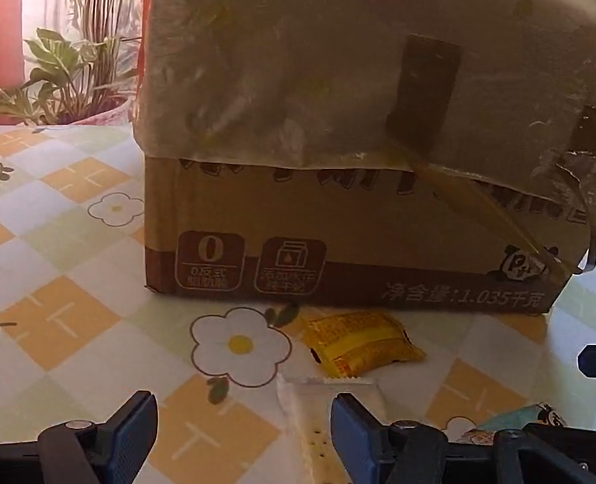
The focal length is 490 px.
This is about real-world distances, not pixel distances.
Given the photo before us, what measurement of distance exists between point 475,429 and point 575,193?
15.1 cm

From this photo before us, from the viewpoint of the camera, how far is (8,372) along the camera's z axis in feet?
0.699

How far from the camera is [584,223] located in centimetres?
28.1

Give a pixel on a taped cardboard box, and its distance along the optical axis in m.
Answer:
(369, 109), 0.213 m

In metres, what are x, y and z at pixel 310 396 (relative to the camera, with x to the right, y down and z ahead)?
(0.007, 0.073, 0.222)

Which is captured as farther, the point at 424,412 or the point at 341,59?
the point at 424,412

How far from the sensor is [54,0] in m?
0.745

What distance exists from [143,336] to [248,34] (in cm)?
16.6

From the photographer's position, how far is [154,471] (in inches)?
7.64

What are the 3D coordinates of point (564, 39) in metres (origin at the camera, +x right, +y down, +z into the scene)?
(0.131, -0.100, 0.196)

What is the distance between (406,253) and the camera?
0.907ft

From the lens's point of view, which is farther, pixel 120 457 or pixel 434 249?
pixel 434 249

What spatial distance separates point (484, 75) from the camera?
20.9 centimetres

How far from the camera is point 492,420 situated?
252 millimetres

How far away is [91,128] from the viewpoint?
431 millimetres

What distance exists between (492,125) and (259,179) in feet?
0.394

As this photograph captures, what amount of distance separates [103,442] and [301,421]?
0.436ft

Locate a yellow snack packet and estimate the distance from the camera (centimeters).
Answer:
[359,346], 26.3 centimeters

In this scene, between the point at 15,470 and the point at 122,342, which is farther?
the point at 122,342
